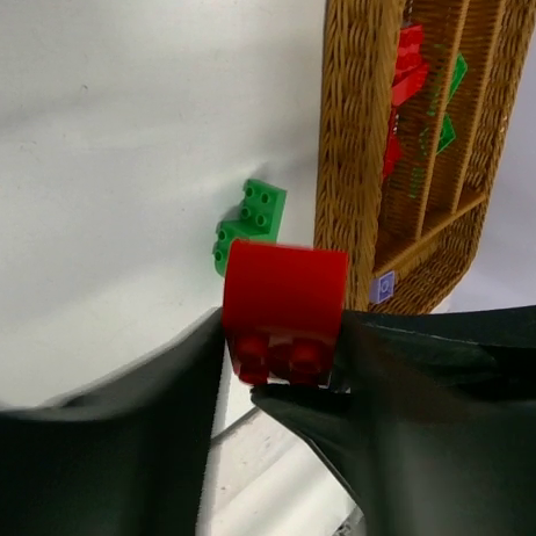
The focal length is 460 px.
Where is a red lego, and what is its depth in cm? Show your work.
Pixel: (284, 291)
Opposite edges: (222, 309), (339, 323)
Span in the image = √((339 − 222)² + (323 − 309)²) = 118 px
Physical span ≈ 3.2 cm
Distance from the camera = focal length × physical span ÷ span in the image = 460 × 3.2 ÷ 118 = 12.5 cm
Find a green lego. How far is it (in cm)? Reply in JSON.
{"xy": [261, 210], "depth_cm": 32.6}
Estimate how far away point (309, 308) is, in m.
0.121
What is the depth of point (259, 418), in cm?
46.5
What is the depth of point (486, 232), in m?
0.735
